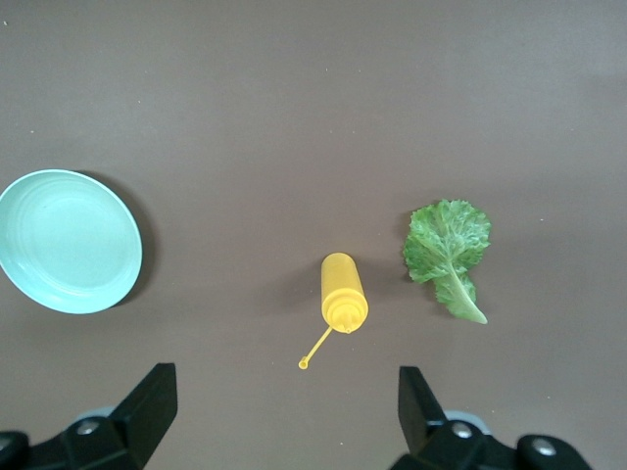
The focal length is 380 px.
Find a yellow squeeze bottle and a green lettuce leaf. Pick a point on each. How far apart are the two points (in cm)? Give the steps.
Yellow squeeze bottle: at (345, 305), depth ≈ 38.1 cm
Green lettuce leaf: at (447, 242), depth ≈ 49.4 cm
Difference in the image plane ≈ 15.5 cm
Depth difference = 49.4 − 38.1 = 11.3 cm
Straight-line distance = √(difference in the image plane² + depth difference²) = √(15.5² + 11.3²) = 19.2 cm
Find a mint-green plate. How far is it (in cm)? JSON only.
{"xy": [71, 242], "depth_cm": 51.7}
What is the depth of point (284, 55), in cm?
45.6
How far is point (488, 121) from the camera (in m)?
0.472
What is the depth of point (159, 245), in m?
0.521
